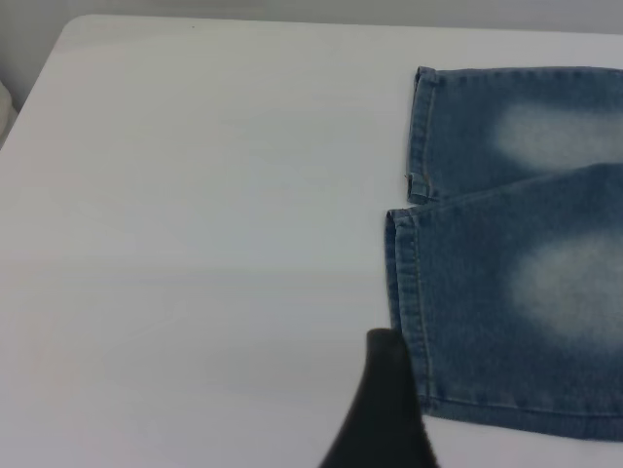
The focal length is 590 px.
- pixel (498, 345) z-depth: 452 mm
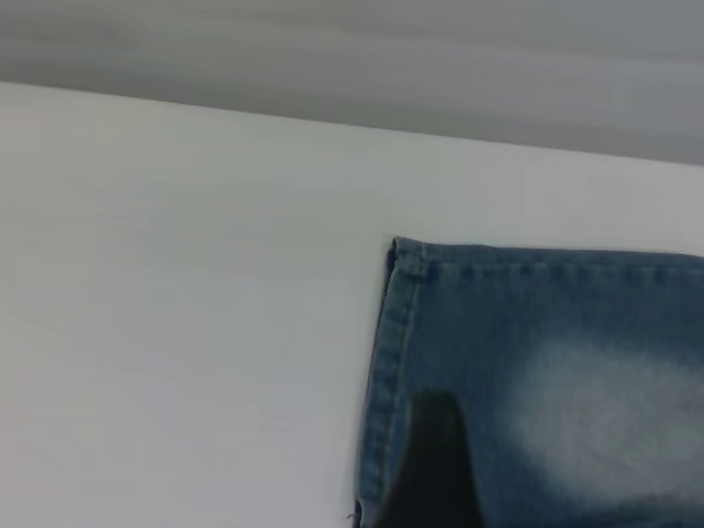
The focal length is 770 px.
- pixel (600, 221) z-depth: 519 mm
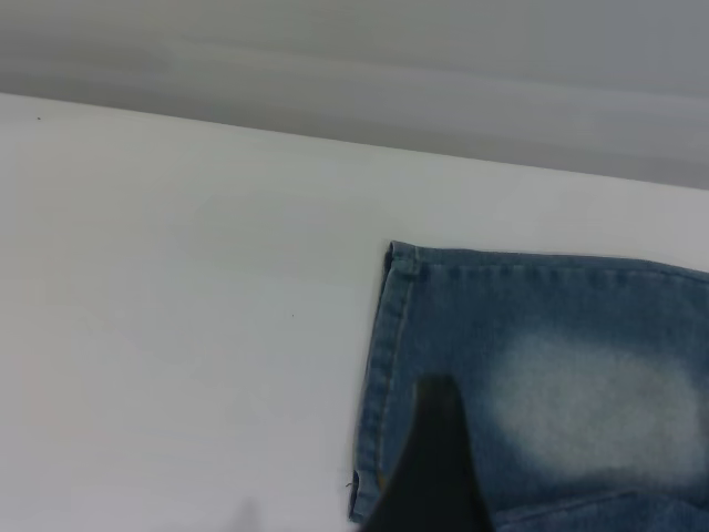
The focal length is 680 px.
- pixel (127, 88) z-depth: 543 mm
